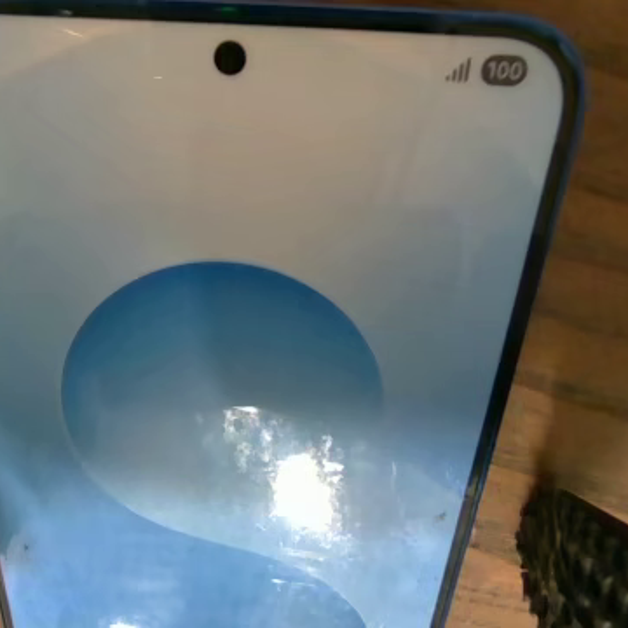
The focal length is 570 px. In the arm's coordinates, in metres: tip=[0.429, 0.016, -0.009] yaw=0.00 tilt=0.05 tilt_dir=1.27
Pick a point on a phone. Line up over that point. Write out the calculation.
Phone: at (236, 189)
Going straight down, the gripper lands at: (248, 515)
Gap right in the picture ≈ -0.002 m
Gap up in the picture ≈ 0.056 m
Picture right, in the arm's axes = (cos(yaw), sin(yaw)) = (cos(0.00), sin(0.00)) = (1.000, 0.000)
Picture up, in the arm's axes = (-sin(yaw), cos(yaw)) = (0.000, 1.000)
Move = gap right · picture right + gap up · picture up = -0.002 · (1.000, 0.000) + 0.056 · (0.000, 1.000) = (-0.002, 0.056) m
Goal = tip + move = (0.429, 0.016) + (-0.002, 0.056) = (0.427, 0.072) m
Distance to move = √((-0.002)² + 0.056²) = 0.056 m
Lined up already (within 0.02 m)? 0.056 ≥ 0.02, so no
